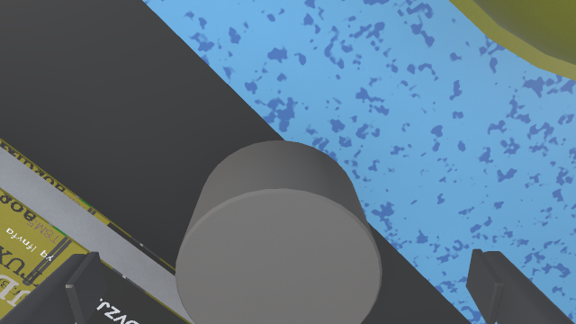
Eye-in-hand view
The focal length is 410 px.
What's the distance to the cylinder at (278, 242) from the camera position, in centimetres? Number only. 11.3
From this vantage point, how far off is the point at (44, 143), in centimetres? Number only. 14.1
how far away is the point at (111, 71) from the camera in this shot
(in centimetres) Number only. 13.3
What's the depth to the point at (460, 166), in centimetres? Number only. 14.9
